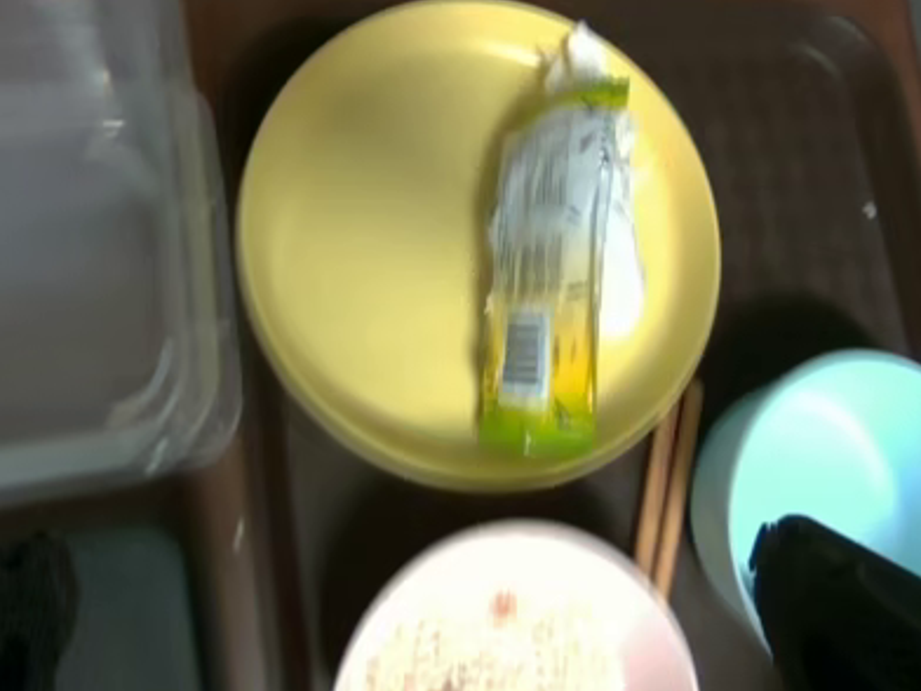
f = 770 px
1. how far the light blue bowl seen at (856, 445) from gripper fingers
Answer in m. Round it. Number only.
0.29
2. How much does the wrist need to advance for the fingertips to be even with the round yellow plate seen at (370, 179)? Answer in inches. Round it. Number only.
9
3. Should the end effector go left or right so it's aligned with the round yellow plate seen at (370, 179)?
left
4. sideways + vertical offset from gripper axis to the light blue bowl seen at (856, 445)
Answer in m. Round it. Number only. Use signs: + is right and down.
0.19, 0.12
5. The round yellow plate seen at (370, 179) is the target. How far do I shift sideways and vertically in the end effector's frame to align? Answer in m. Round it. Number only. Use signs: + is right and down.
-0.02, 0.02
